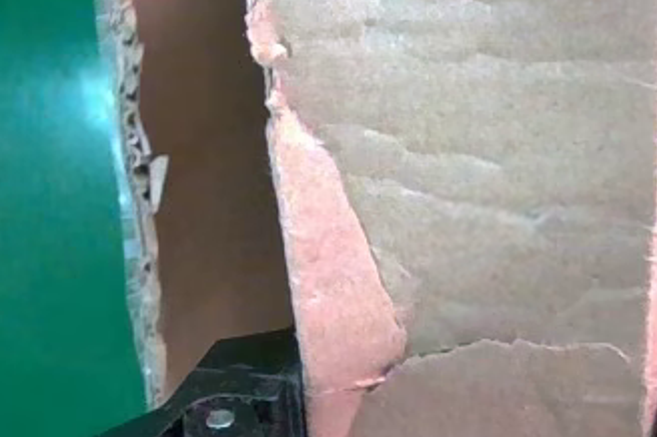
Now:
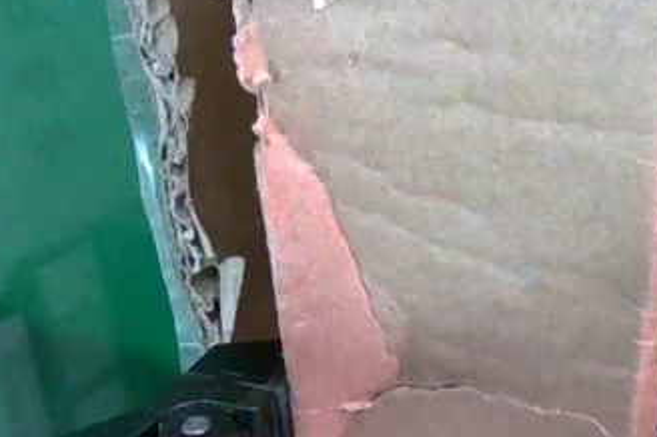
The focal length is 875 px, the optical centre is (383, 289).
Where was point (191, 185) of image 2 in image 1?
[136, 106]
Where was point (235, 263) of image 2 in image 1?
[158, 160]
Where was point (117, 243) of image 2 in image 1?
out of view
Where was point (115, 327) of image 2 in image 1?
out of view
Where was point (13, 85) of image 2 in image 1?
out of view
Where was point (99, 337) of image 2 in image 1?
out of view
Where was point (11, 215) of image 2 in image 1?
out of view
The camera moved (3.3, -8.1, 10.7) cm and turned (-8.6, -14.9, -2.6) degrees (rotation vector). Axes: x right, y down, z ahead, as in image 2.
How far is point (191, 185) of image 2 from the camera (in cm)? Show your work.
Same point in image 1: (136, 106)
Lens distortion: small
Corrected for the turn = (136, 106) rotated by (8.6, 14.9, 2.6) degrees = (376, -34)
Disparity in y = -34 - 185 = -219 px
Pixels from centre = -34 - 289 = -323 px
Depth = (focal length * move down - pixels from centre * move ahead) / disparity = (875 * (-8.1) - (-323) * 10.7) / (-219) = (-7087.5 - (-3456.1)) / (-219) = -3631.4 / (-219) = 16.6 cm
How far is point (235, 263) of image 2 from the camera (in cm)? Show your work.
Same point in image 1: (158, 160)
Lens distortion: small
Corrected for the turn = (158, 160) rotated by (8.6, 14.9, 2.6) degrees = (396, 22)
Disparity in y = 22 - 263 = -241 px
Pixels from centre = 22 - 289 = -267 px
Depth = (focal length * move down - pixels from centre * move ahead) / disparity = (875 * (-8.1) - (-267) * 10.7) / (-241) = (-7087.5 - (-2856.9)) / (-241) = -4230.6 / (-241) = 17.6 cm
